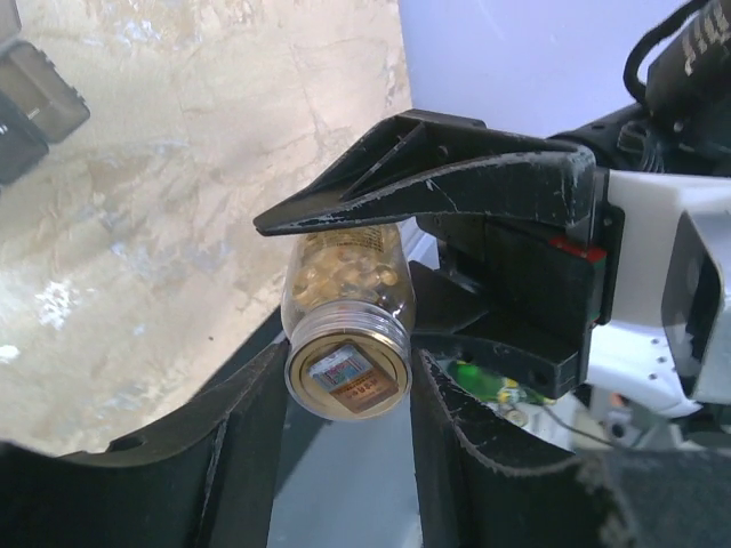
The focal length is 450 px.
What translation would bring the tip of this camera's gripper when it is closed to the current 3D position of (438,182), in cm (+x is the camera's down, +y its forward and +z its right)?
(-5.7, 0.3, 3.0)

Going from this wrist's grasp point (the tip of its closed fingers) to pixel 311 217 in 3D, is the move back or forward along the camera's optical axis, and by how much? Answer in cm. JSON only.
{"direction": "forward", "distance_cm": 2.0}

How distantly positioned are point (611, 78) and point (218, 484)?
0.62 metres

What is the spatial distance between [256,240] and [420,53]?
1.309 feet

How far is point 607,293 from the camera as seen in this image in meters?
0.16

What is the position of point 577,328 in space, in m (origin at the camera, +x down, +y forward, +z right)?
(0.019, 0.165, 0.076)

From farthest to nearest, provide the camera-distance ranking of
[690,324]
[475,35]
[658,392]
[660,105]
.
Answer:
[475,35] → [658,392] → [660,105] → [690,324]

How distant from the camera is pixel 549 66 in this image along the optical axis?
548 mm

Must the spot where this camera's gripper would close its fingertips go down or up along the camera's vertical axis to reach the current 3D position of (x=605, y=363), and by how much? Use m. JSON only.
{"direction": "down", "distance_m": 0.053}

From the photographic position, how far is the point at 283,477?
419 millimetres

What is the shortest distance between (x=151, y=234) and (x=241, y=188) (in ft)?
0.28

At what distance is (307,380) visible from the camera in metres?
0.14

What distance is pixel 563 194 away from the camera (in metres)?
0.13

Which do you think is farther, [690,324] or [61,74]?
[61,74]

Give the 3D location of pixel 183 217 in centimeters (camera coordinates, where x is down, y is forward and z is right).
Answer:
(-4.1, 30.1, -12.9)

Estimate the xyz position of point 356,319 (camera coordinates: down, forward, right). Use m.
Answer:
(0.012, 0.132, -0.005)

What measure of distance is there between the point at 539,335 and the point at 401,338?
0.237 ft

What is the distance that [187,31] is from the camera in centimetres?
28.8

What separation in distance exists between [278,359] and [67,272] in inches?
7.30

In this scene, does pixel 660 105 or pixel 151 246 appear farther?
pixel 151 246

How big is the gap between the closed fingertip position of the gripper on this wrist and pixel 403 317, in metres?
0.02

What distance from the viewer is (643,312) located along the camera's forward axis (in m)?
0.15

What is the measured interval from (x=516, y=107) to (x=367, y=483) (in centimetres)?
53.5

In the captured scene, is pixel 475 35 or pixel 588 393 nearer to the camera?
pixel 475 35

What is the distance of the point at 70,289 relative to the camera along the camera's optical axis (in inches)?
9.51

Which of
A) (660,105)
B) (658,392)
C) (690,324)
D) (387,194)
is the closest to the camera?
(690,324)

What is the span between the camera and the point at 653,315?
15.2cm
